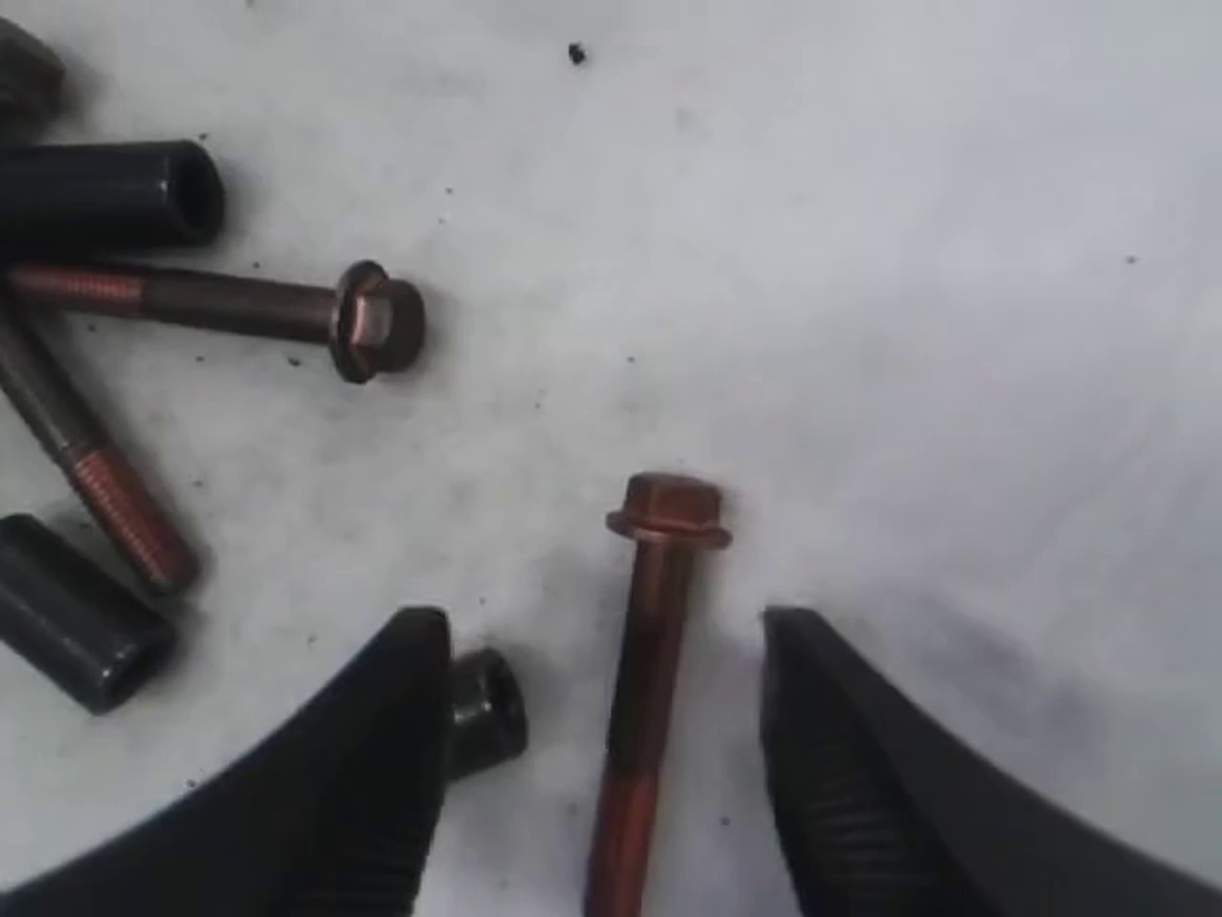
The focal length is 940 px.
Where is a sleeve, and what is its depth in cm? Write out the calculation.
Pixel: (482, 709)
Endpoints: (486, 648), (486, 768)
Size in the image = 768 − 648 = 120 px
Real size ≈ 1.9 cm
Distance from the camera = focal length × real size ÷ size in the image = 940 × 1.9 ÷ 120 = 14.9 cm
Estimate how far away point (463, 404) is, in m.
0.169
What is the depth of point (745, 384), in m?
0.164
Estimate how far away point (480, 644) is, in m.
0.168
